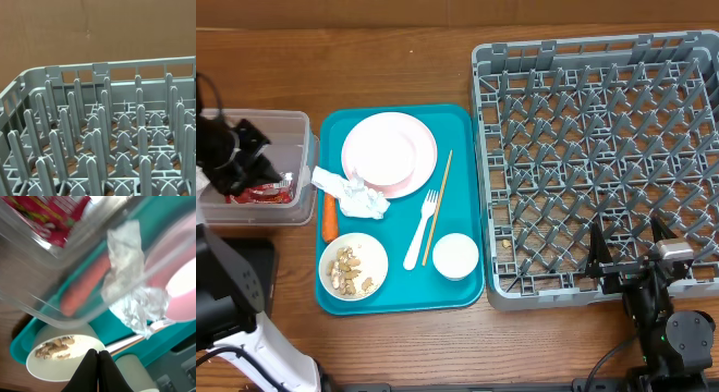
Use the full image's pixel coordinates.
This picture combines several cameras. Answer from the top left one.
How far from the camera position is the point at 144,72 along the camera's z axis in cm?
53.4

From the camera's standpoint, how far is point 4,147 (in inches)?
14.70

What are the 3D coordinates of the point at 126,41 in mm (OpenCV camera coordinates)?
(65, -128, 572)

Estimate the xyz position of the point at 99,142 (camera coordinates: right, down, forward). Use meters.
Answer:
(0.002, 0.053, 0.304)

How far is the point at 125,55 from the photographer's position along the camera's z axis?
0.59 metres

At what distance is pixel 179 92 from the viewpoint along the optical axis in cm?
46.6

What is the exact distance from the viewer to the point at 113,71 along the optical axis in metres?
0.54

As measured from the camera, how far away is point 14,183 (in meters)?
0.34

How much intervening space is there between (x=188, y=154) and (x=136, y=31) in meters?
0.34

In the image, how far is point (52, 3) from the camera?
1.847ft

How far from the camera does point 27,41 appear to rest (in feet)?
2.00

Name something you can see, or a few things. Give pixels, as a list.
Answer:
- rack (143,152)

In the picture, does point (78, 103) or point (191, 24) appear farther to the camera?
point (191, 24)

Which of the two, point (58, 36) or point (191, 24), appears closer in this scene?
point (191, 24)

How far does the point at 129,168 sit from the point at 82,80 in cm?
22.4

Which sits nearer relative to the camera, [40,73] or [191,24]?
[40,73]

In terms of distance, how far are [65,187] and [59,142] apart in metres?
0.06

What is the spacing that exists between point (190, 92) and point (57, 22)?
1.076 ft
